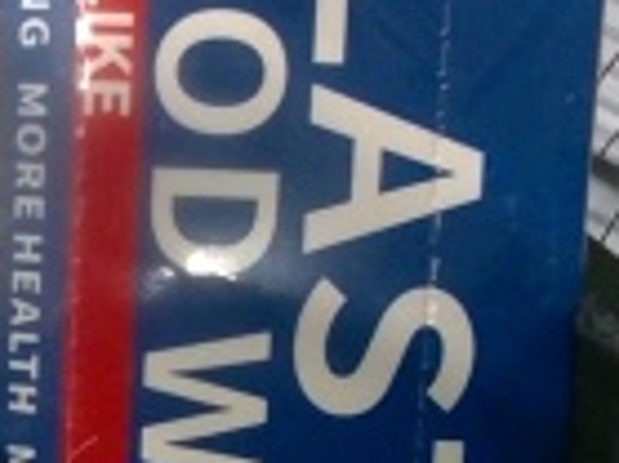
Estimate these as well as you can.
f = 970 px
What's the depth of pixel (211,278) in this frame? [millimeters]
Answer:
66 millimeters
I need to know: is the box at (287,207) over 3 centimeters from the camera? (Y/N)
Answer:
Y
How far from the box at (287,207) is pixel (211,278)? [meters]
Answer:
0.007 meters
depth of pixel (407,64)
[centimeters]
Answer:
6.8 centimeters
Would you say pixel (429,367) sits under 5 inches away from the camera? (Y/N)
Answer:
Y
